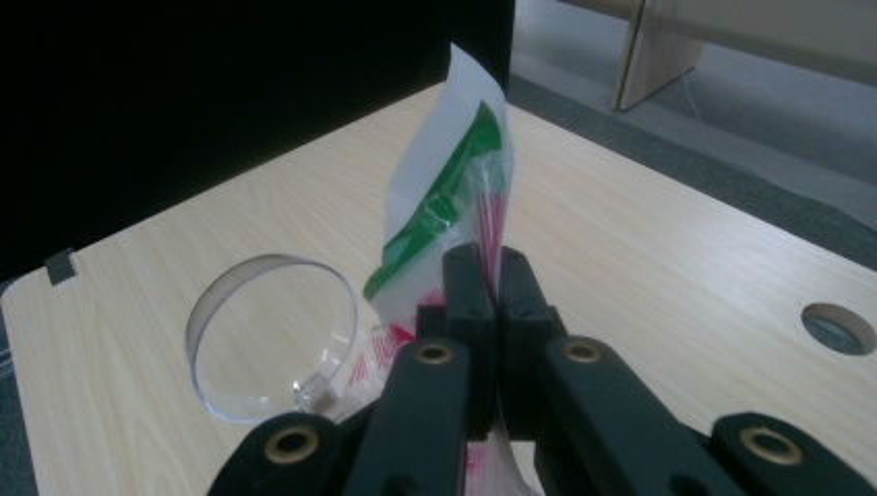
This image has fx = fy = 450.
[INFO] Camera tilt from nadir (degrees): 44°
